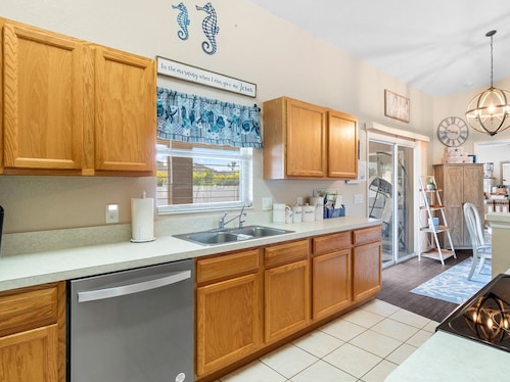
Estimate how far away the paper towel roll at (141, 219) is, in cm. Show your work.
Edge pixels: (142, 197), (142, 242)
True size ≈ 32.0 cm
Apparent size = 242 - 197 = 45 px
Focal length ≈ 300 px
Depth = focal length × true size / apparent size = 300 × 32.0 / 45 = 213.3 cm
